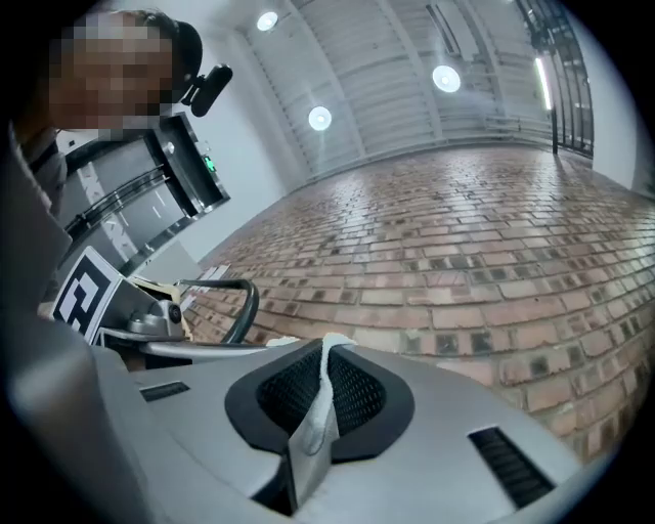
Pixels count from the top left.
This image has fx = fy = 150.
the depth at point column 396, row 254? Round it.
51 centimetres.
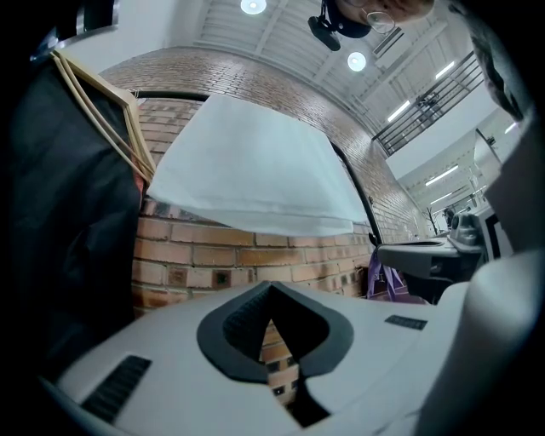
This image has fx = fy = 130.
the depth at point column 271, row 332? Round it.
29 centimetres.
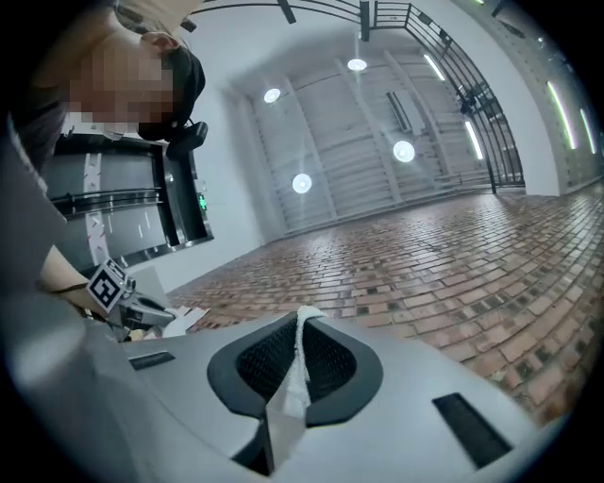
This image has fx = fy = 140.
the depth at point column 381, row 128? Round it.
341 centimetres.
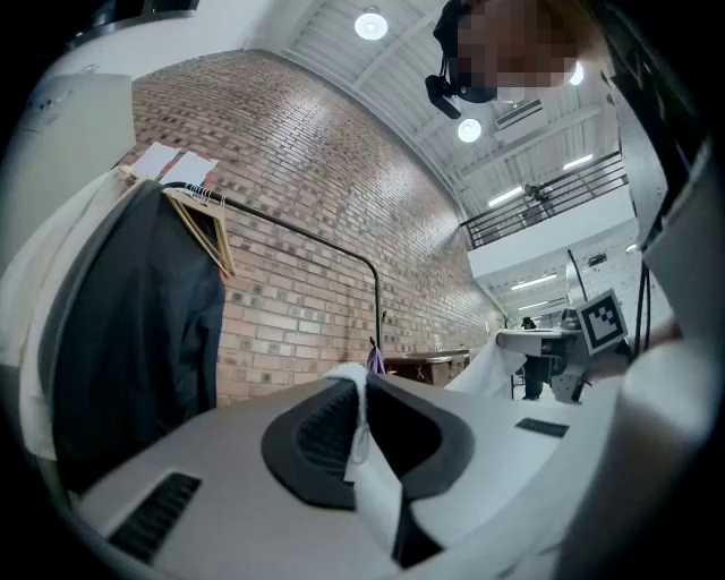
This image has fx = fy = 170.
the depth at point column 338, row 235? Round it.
107 centimetres.
